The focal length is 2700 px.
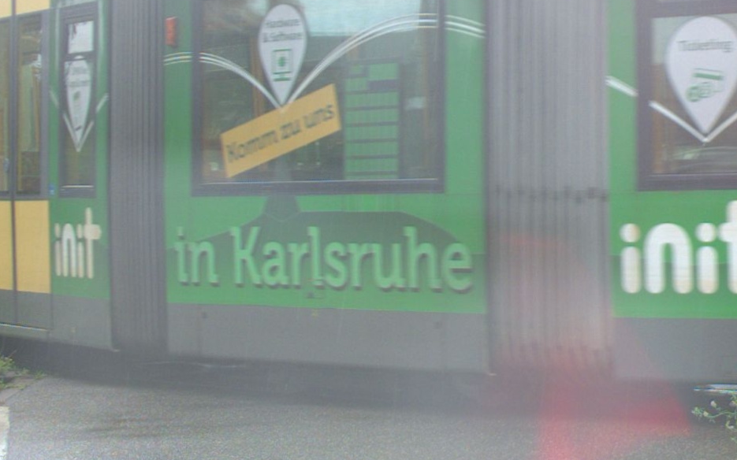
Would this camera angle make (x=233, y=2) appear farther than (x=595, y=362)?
Yes

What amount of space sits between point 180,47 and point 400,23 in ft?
6.97

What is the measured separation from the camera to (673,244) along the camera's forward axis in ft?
45.4

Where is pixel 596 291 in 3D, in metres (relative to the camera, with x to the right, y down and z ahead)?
(1.20, 0.32, 14.24)

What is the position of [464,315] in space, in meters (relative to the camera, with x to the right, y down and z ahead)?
(0.52, 0.46, 14.74)

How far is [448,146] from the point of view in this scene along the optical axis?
14.8 meters

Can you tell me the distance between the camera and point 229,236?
16353 millimetres

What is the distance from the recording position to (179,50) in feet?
55.0

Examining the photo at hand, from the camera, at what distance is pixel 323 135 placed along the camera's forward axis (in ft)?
51.7

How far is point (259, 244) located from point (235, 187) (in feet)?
1.20

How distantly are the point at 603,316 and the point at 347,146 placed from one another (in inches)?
86.7

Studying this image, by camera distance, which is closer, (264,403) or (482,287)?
(482,287)

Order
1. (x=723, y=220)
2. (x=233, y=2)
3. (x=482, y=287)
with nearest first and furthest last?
(x=723, y=220)
(x=482, y=287)
(x=233, y=2)

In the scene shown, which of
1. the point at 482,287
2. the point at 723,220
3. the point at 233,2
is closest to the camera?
the point at 723,220

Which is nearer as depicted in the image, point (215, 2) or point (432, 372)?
point (432, 372)

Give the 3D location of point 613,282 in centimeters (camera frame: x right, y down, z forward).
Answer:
(128, 27, 1403)

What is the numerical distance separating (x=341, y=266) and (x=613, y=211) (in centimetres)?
218

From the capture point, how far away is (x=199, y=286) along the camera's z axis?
656 inches

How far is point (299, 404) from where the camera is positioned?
16.6 m

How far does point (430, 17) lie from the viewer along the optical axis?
14945mm

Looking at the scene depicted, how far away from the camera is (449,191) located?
14730 mm

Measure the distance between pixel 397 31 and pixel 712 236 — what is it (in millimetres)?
2419

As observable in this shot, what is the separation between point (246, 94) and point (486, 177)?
1.85 metres
